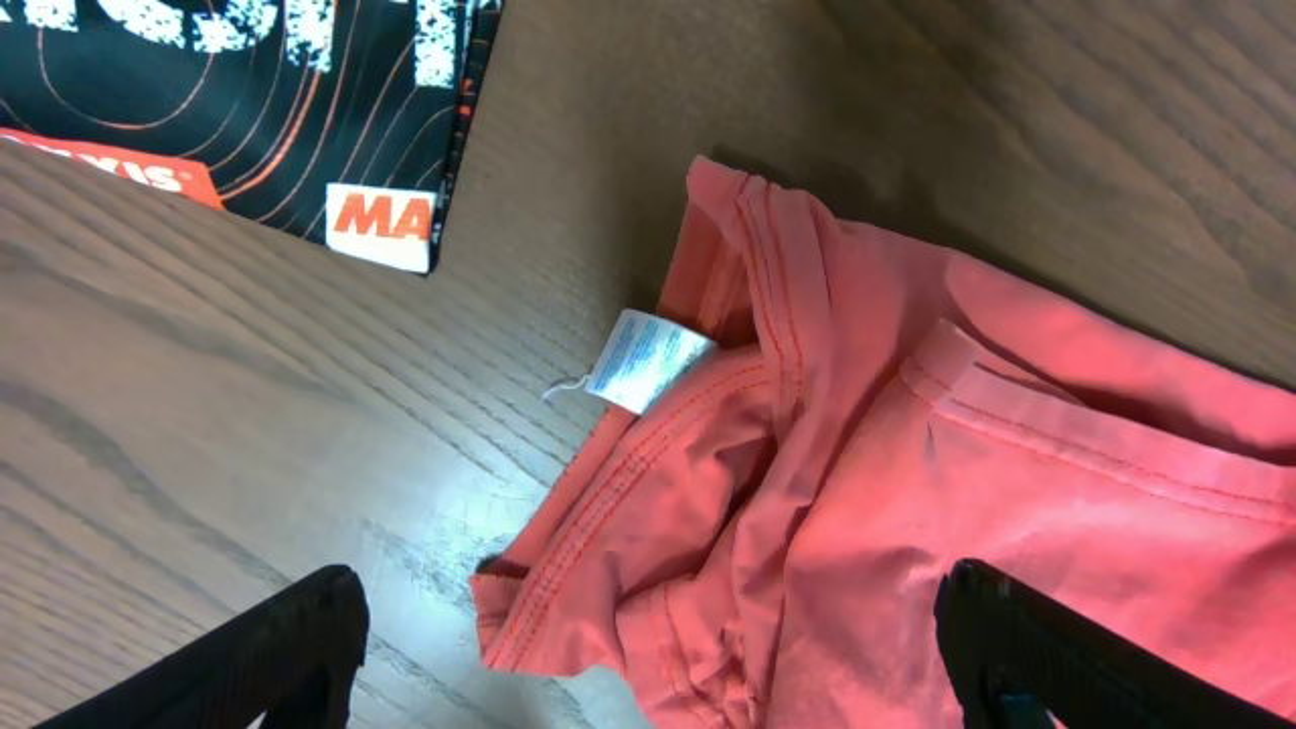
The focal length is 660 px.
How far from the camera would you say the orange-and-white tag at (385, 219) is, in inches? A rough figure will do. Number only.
8
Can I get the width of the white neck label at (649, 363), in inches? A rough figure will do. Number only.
1
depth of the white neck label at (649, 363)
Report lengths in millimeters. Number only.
212
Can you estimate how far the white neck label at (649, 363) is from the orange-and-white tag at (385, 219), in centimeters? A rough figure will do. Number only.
9
